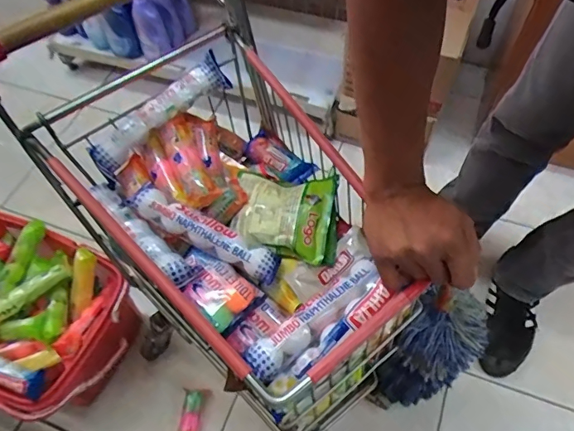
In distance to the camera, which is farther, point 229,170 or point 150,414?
point 150,414

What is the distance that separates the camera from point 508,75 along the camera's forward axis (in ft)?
3.375

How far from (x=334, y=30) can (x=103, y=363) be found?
1144 mm

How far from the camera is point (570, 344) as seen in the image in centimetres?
94.7

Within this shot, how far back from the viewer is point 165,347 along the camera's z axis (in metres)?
1.001

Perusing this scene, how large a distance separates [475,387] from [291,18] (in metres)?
1.087

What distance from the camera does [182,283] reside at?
528 millimetres

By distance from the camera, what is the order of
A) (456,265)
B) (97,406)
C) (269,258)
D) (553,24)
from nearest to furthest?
(456,265), (269,258), (553,24), (97,406)

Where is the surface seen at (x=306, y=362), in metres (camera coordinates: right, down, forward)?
(0.021, 0.153, 0.483)

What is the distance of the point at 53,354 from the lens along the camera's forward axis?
0.853 m

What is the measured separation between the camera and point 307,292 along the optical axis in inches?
22.08

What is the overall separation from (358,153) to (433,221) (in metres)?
0.824

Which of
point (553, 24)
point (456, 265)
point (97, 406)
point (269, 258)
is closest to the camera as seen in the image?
point (456, 265)

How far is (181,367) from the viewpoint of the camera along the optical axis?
1004 mm

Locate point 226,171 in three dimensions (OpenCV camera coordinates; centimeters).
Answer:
(-8.3, -6.0, 63.7)

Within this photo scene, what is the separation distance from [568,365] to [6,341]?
42.88 inches

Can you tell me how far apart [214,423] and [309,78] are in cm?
96.7

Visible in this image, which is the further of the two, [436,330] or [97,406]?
[97,406]

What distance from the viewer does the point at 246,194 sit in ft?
1.949

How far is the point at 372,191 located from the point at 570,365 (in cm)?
73.1

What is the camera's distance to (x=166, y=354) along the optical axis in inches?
39.56

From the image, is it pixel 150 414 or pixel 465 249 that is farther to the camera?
pixel 150 414

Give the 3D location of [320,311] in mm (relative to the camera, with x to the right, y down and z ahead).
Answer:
(37, 104, 502)
